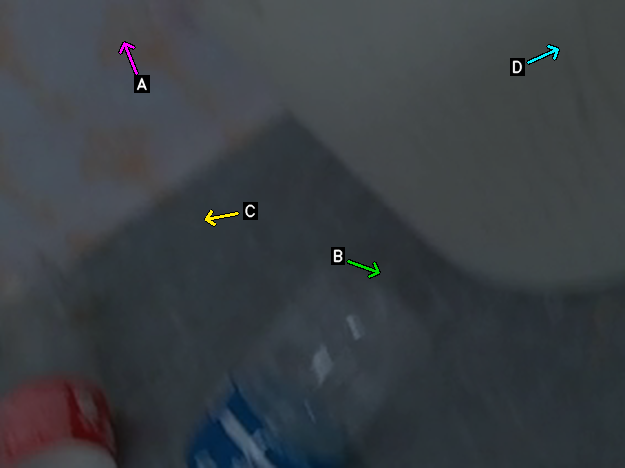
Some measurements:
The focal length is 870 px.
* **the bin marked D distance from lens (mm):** 268
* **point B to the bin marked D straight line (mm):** 229
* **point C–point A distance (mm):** 123
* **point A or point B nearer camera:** point B
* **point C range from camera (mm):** 580
